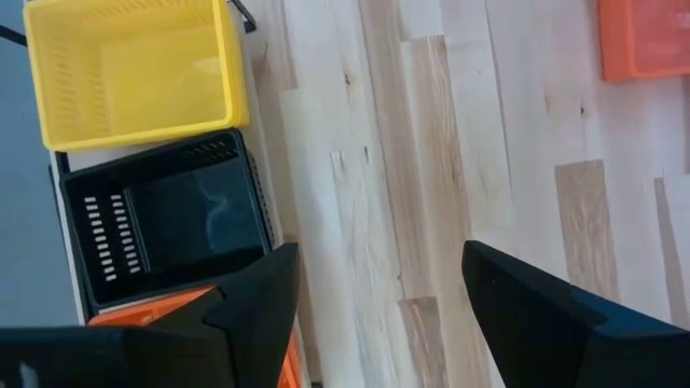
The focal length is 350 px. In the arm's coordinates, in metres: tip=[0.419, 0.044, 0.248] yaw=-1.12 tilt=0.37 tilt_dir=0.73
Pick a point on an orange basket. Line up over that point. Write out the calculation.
Orange basket: at (643, 25)
Going straight down, the gripper lands at: (385, 218)
Offset right in the image ~ 0.245 m
Offset up in the image ~ 0.185 m
Image right, in the arm's axes = (cos(yaw), sin(yaw)) = (cos(-1.12), sin(-1.12)) = (0.436, -0.900)
Image up, in the arm's axes = (-sin(yaw), cos(yaw)) = (0.900, 0.436)
Move = offset right * image right + offset up * image up = 0.245 * (0.436, -0.900) + 0.185 * (0.900, 0.436) = (0.273, -0.140) m
Target = tip + move = (0.419, 0.044) + (0.273, -0.140) = (0.692, -0.096) m
Distance to move = sqrt(0.273**2 + (-0.140)**2) = 0.307 m
Lined up before moving (within 0.02 m)? 0.307 >= 0.02, so no
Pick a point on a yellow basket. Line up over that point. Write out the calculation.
Yellow basket: at (137, 58)
Going straight down, the gripper lands at: (385, 218)
Offset right in the image ~ -0.227 m
Offset up in the image ~ 0.151 m
Image right, in the arm's axes = (cos(yaw), sin(yaw)) = (cos(-1.12), sin(-1.12)) = (0.436, -0.900)
Image up, in the arm's axes = (-sin(yaw), cos(yaw)) = (0.900, 0.436)
Move = offset right * image right + offset up * image up = -0.227 * (0.436, -0.900) + 0.151 * (0.900, 0.436) = (0.037, 0.270) m
Target = tip + move = (0.419, 0.044) + (0.037, 0.270) = (0.456, 0.314) m
Distance to move = sqrt(0.037**2 + 0.270**2) = 0.273 m
Lined up before moving (within 0.02 m)? 0.273 >= 0.02, so no
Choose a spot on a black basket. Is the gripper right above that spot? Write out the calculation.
Black basket: at (168, 220)
Going straight down, the gripper lands at: (385, 218)
Offset right in the image ~ -0.209 m
Offset up in the image ~ 0.001 m
Image right, in the arm's axes = (cos(yaw), sin(yaw)) = (cos(-1.12), sin(-1.12)) = (0.436, -0.900)
Image up, in the arm's axes = (-sin(yaw), cos(yaw)) = (0.900, 0.436)
Move = offset right * image right + offset up * image up = -0.209 * (0.436, -0.900) + 0.001 * (0.900, 0.436) = (-0.090, 0.189) m
Target = tip + move = (0.419, 0.044) + (-0.090, 0.189) = (0.329, 0.233) m
Distance to move = sqrt((-0.090)**2 + 0.189**2) = 0.209 m
Lined up (within 0.02 m)? 0.209 >= 0.02, so no
